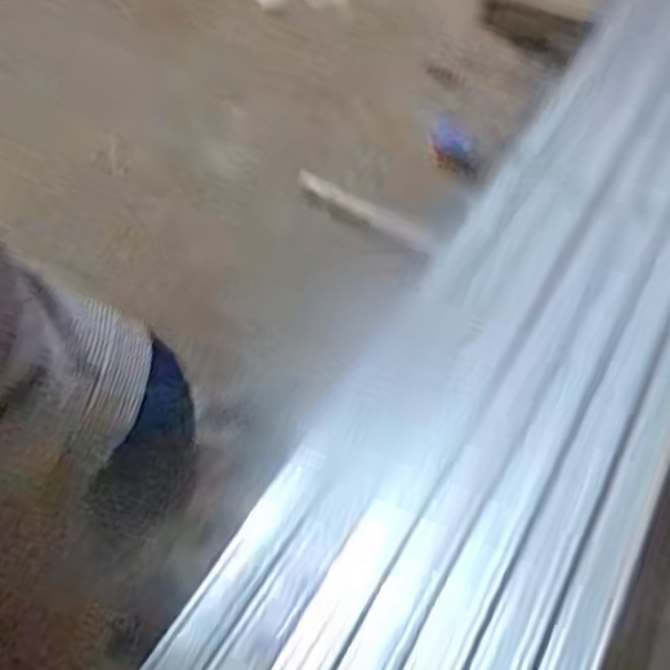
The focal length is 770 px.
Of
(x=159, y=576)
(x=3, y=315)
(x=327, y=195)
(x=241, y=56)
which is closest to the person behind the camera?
(x=3, y=315)

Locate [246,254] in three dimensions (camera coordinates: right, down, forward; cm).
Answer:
(-12.3, -11.2, 105.9)

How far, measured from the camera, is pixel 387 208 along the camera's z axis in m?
1.068

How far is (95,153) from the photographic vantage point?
109.1 cm

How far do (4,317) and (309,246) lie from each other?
0.767m

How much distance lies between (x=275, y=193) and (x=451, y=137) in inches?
14.75

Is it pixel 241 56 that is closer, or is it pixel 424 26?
pixel 241 56

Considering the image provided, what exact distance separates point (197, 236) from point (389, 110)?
1.518 feet

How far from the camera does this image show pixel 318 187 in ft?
3.432

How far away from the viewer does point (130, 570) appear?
2.122ft

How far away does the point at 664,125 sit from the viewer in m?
1.470

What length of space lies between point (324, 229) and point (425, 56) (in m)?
0.485

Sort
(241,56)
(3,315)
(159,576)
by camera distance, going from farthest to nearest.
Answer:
(241,56)
(159,576)
(3,315)

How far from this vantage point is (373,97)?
1.334 m

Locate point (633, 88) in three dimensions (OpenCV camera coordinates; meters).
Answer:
(0.564, -0.471, 1.496)

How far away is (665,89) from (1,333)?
145.1 centimetres

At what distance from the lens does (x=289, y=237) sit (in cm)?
106.5

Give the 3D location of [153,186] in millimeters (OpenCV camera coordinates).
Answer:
(-257, -211, 1069)

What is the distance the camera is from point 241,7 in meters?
1.346

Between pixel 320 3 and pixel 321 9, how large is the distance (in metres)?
0.017

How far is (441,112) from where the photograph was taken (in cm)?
131.0

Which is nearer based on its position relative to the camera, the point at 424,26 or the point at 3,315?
the point at 3,315
